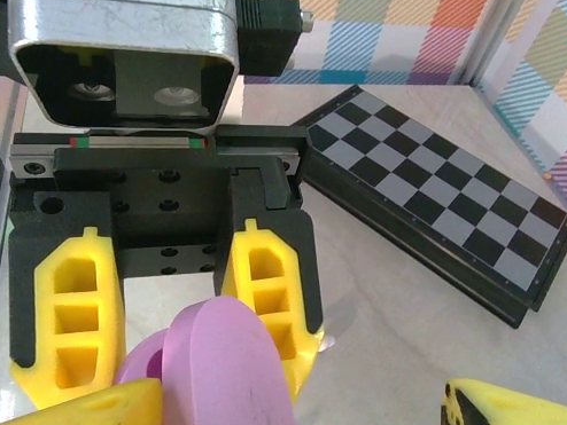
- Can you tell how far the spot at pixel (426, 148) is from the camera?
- 598 mm
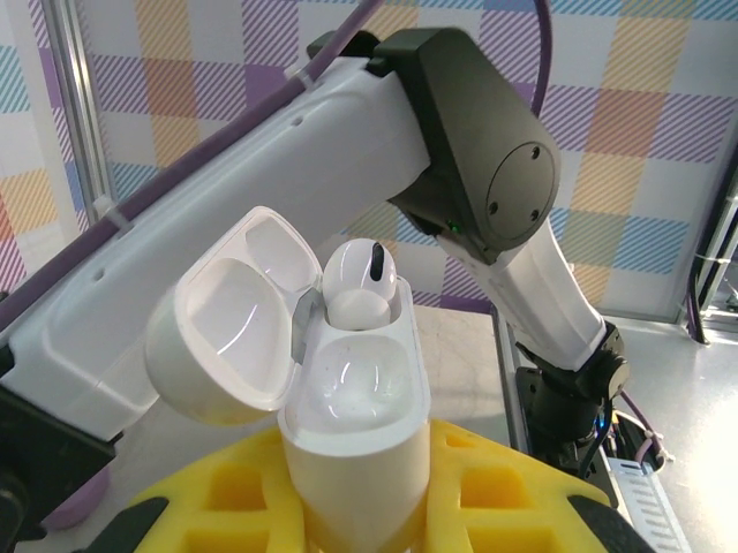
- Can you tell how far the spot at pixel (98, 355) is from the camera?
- 157 mm
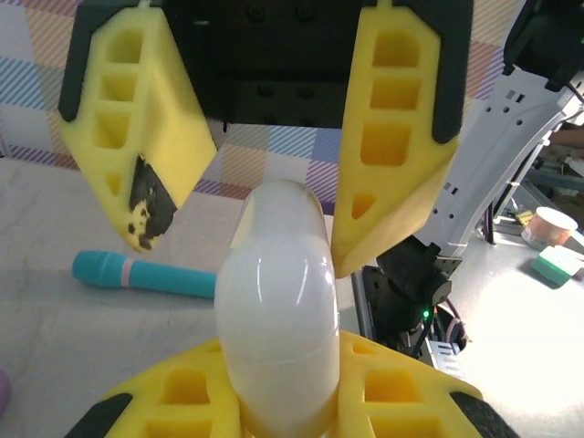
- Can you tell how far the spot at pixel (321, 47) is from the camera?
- 121 mm
